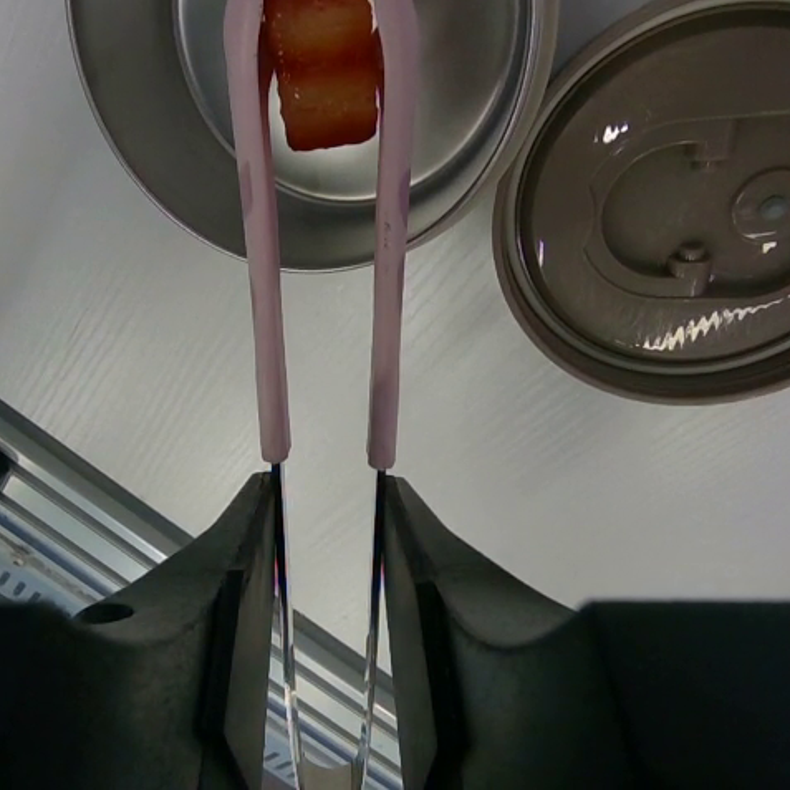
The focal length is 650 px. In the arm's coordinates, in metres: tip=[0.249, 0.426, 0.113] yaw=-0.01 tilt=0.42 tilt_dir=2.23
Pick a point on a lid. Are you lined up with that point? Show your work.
Lid: at (674, 234)
Where the gripper would land: (407, 313)
Offset right in the picture ≈ 0.080 m
Offset up in the picture ≈ 0.036 m
Picture right, in the arm's axes = (cos(yaw), sin(yaw)) = (cos(-0.01), sin(-0.01)) = (1.000, -0.010)
Picture up, in the arm's axes = (-sin(yaw), cos(yaw)) = (0.010, 1.000)
Move = offset right * picture right + offset up * picture up = 0.080 * (1.000, -0.010) + 0.036 * (0.010, 1.000) = (0.080, 0.035) m
New position = tip + move = (0.249, 0.426) + (0.080, 0.035) = (0.329, 0.461) m
Distance to move = sqrt(0.080^2 + 0.035^2) = 0.087 m
Lined up (within 0.02 m)? 0.087 >= 0.02, so no
